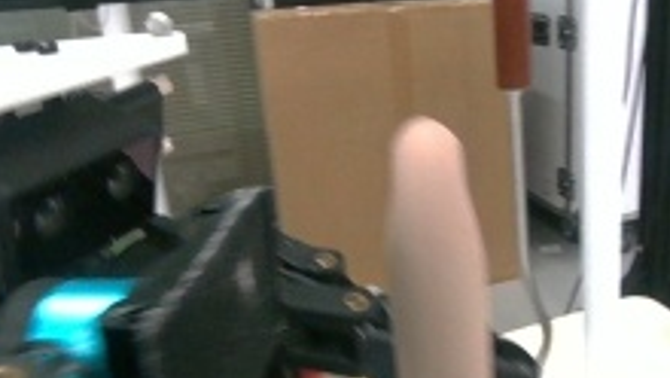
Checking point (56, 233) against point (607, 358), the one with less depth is point (56, 233).
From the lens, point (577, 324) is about 647 mm away.
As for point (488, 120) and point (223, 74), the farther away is point (223, 74).
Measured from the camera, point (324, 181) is 1838 mm away.
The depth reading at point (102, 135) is 169 mm.
